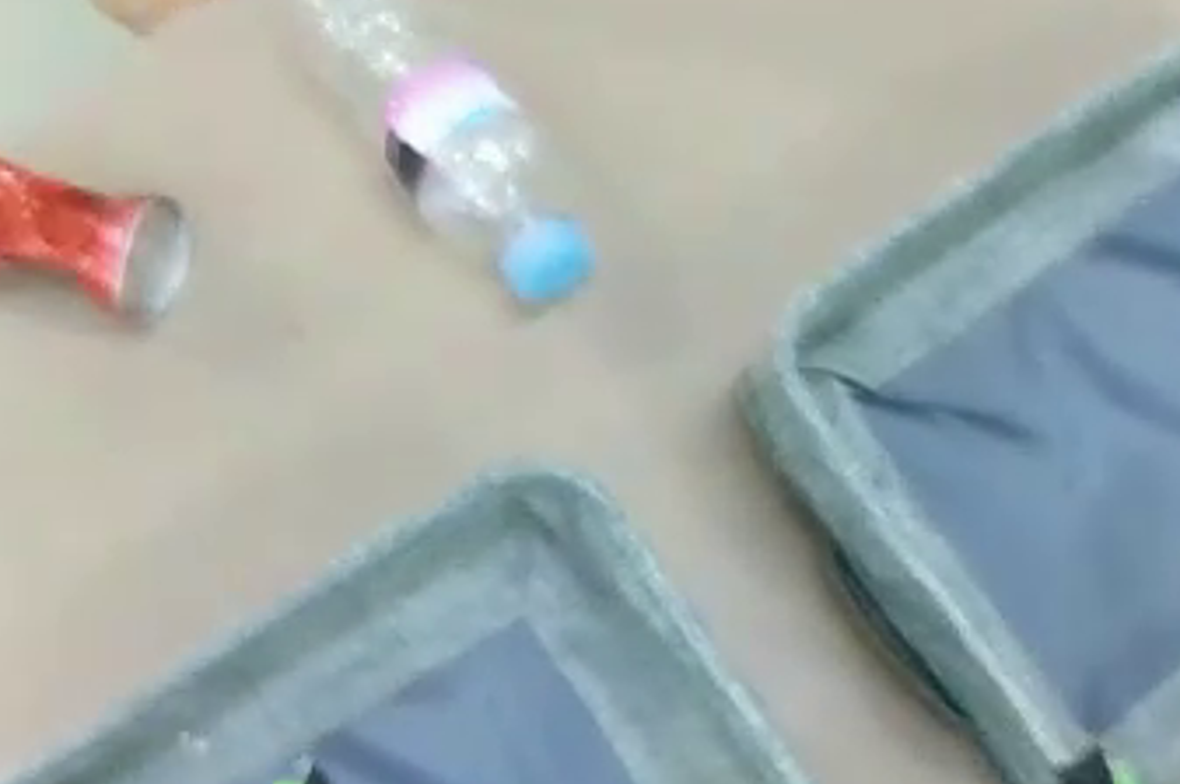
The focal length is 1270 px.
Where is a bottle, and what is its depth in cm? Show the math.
Pixel: (463, 152)
Endpoints: (390, 166), (502, 87)
Span in pixels = sqrt((502 - 390)**2 + (166 - 87)**2) = 137 px
Physical span ~ 5.1 cm
Distance = focal length * physical span / span in pixels = 1270 * 5.1 / 137 = 47.3 cm
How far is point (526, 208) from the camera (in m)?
0.46
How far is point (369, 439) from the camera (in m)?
0.48
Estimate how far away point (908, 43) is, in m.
0.52
